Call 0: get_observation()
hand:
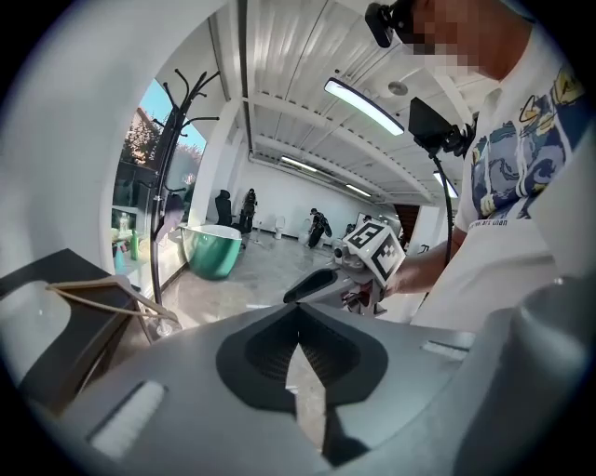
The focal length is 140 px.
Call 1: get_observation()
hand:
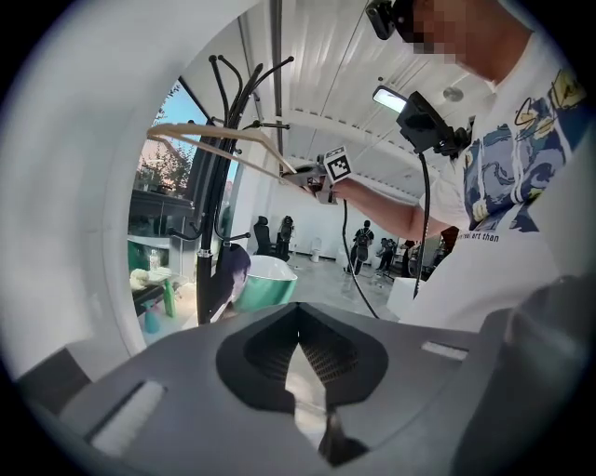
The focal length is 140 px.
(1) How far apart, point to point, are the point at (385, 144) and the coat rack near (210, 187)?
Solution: 273 cm
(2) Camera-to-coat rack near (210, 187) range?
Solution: 36 cm
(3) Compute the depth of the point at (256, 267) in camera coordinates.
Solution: 185 cm
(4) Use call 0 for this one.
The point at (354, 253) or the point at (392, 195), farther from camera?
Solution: the point at (392, 195)
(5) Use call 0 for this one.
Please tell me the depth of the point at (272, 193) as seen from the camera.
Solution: 473 cm
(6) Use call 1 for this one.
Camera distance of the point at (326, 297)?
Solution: 219 cm
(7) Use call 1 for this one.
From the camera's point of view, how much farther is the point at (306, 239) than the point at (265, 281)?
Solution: 356 cm
